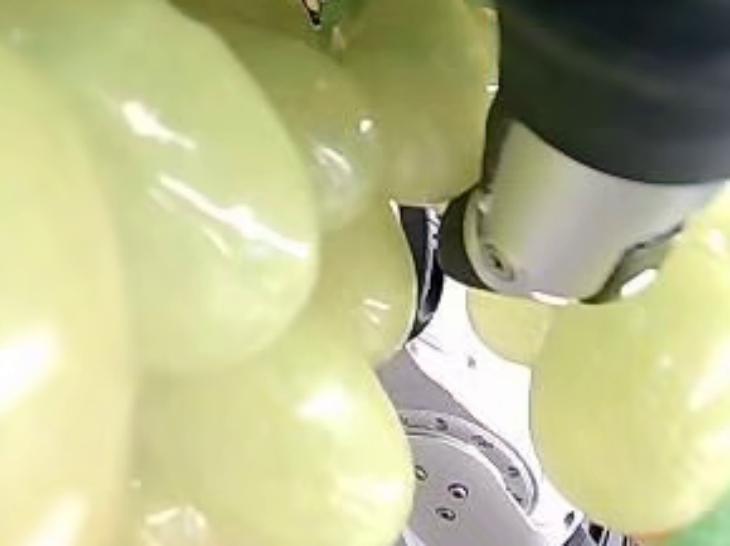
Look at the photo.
- 3D distance between point 701,129 and point 610,252: 1.1 inches.
- point 509,129 depth value: 3.5 inches.
- farther from viewpoint point 179,235 vs point 610,252: Point 610,252.
- point 283,227 camera distance: 2.9 inches.
- sensor-to-point 104,104 distance: 2.5 inches.
- depth at point 268,157: 2.9 inches.
- camera depth of point 701,129: 2.9 inches.
